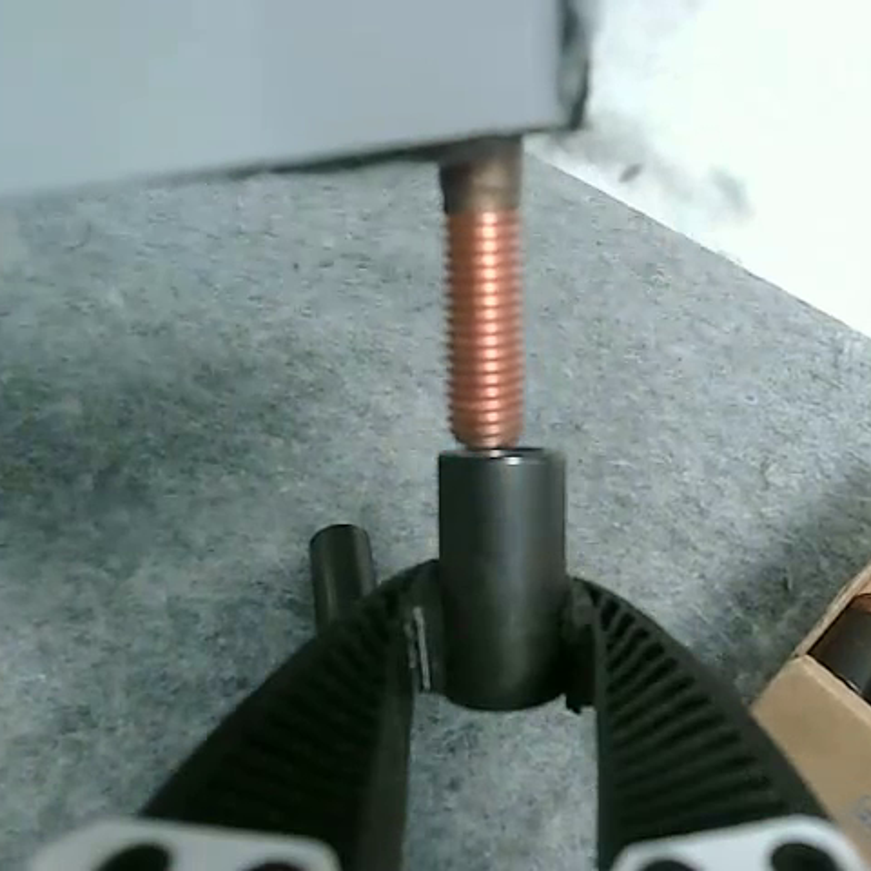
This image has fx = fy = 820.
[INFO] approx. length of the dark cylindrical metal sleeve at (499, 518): 34 millimeters
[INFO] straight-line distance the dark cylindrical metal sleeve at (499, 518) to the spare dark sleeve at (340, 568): 136 millimeters
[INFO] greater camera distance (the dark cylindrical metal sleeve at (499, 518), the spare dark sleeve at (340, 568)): The spare dark sleeve
